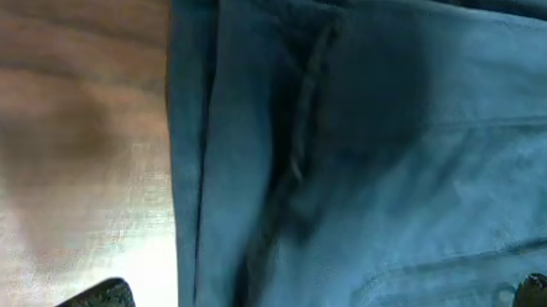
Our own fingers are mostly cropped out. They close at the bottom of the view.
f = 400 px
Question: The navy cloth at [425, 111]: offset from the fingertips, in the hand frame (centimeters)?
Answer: right by 4.2 / up by 1.6 / forward by 8.7

